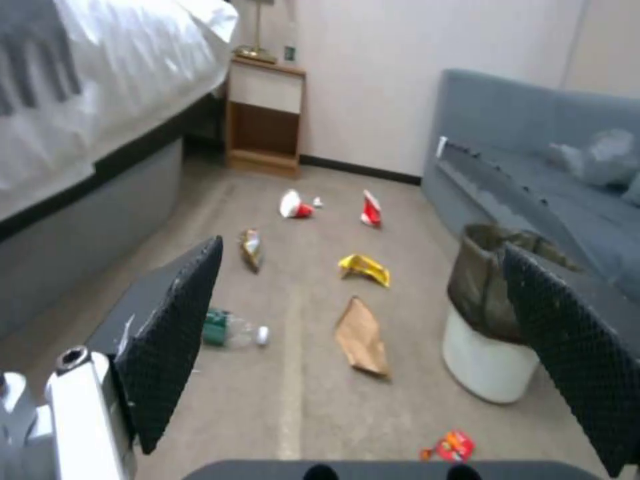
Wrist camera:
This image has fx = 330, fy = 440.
Q: Estimate, in the real 3D scene, the distance from the spot at (256, 114) to the spot at (187, 160). Give it in feet.
A: 1.4 feet
Q: The spot at (135, 159) is it farther from camera than the spot at (187, 160)? (yes/no)
A: No
Q: Estimate depth: the spot at (215, 85). Give it in feet.
A: 4.6 feet
Q: Depth of the spot at (472, 147) from the viewer (feet)?
A: 4.8 feet
Q: Work out whether the spot at (384, 87) or the spot at (116, 57) is the more distant one.
A: The spot at (384, 87)
Q: How much distance separates the camera from the spot at (256, 114) (feet)?
A: 6.0 feet
Q: how far apart the spot at (384, 87) and the spot at (135, 159)
Give it in feet.
A: 4.6 feet
